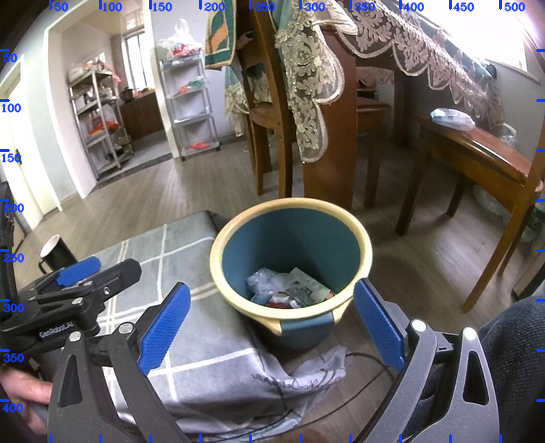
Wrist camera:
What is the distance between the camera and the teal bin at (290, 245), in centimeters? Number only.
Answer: 48
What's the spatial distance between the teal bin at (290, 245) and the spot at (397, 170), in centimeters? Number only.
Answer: 94
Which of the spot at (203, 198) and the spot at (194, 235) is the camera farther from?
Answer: spot at (203, 198)
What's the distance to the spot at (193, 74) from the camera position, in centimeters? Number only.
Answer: 127
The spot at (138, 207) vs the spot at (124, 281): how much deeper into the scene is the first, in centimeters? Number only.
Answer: 94
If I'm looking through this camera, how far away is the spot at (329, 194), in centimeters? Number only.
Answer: 47
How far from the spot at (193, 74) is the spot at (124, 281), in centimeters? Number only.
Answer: 178
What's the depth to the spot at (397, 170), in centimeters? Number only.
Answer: 102
